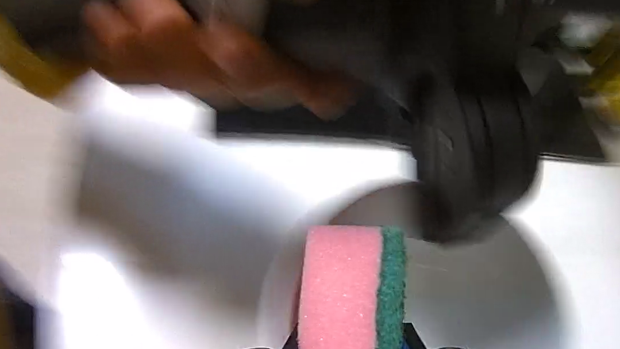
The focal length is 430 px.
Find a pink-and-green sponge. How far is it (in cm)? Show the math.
Location: (351, 335)
Edge pixels: (297, 334), (404, 340)
Size in the image = √((404 - 297)² + (340 - 334)²) = 107 px
Actual size ≈ 3.0 cm
Distance = focal length · actual size / size in the image = 430 · 3.0 / 107 = 12.1 cm
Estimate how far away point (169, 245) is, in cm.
22.8
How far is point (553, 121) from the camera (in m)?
0.36
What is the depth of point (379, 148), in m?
0.29
